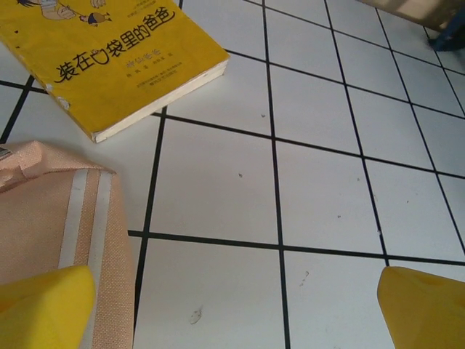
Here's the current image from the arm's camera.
Which wording, farther from or closer to, turns 'the flat yellow book seen at x=110, y=51 is ___ the lens than the pink fabric pouch seen at x=51, y=219' into a correct statement?
=> farther from
With focus locked on the pink fabric pouch seen at x=51, y=219, does the flat yellow book seen at x=110, y=51 sit in front of the focus or behind the focus?
=> behind the focus
